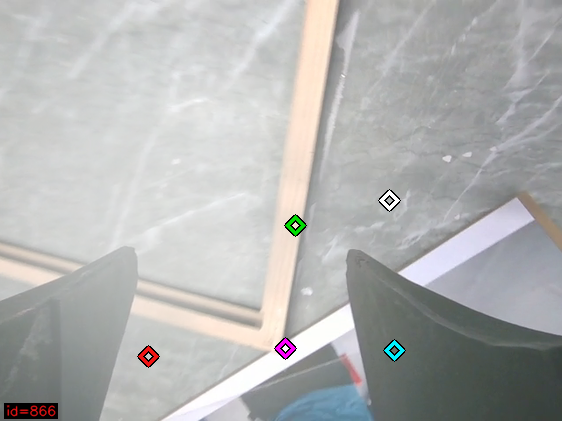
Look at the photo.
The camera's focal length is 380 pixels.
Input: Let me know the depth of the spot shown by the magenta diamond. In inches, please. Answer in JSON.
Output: {"estimate_in": 10.7}
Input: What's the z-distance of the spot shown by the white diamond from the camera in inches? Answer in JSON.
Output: {"estimate_in": 9.4}
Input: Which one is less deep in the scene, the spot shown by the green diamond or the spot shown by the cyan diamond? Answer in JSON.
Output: {"estimate": "spot shown by the cyan diamond"}
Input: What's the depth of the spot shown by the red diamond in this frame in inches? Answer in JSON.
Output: {"estimate_in": 12.0}
